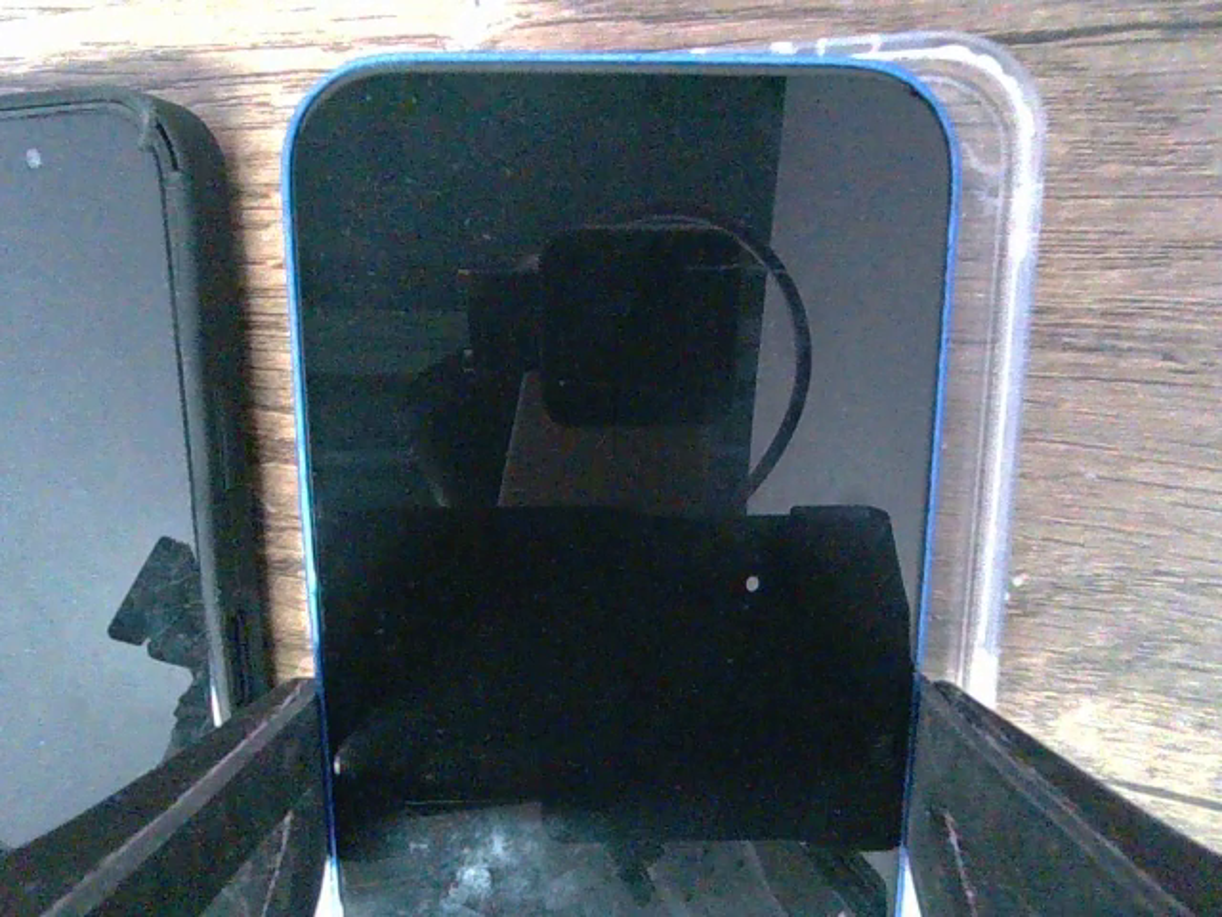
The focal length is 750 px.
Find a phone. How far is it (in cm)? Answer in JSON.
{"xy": [621, 300], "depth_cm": 8.1}
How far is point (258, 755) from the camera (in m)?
0.075
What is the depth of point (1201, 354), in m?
0.098
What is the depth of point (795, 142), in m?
0.078
